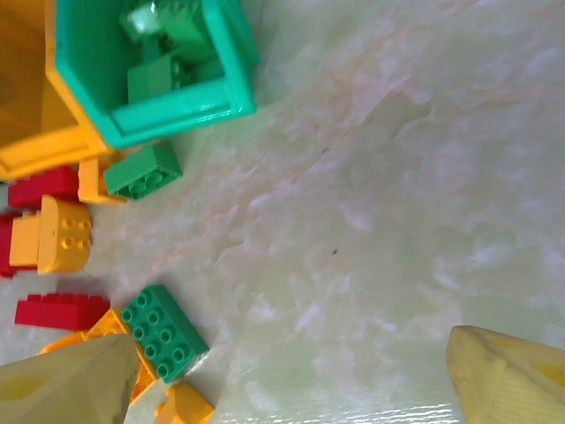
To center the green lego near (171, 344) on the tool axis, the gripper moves 81 mm left and 110 mm down.
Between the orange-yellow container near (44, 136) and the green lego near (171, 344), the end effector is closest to the green lego.
